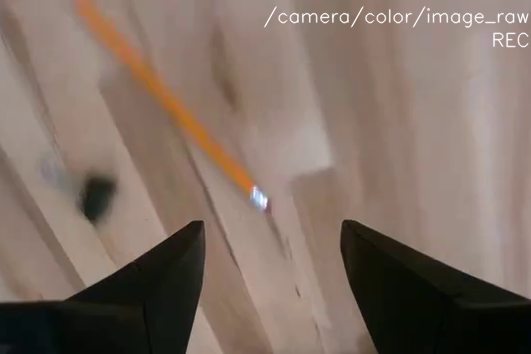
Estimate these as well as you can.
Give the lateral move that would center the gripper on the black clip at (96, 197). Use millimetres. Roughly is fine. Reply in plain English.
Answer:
Measured left/right from the fingertips, the black clip at (96, 197) sits 119 mm to the left.
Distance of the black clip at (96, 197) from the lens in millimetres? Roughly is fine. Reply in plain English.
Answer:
From the viewpoint of this photo, the black clip at (96, 197) is 227 mm away.
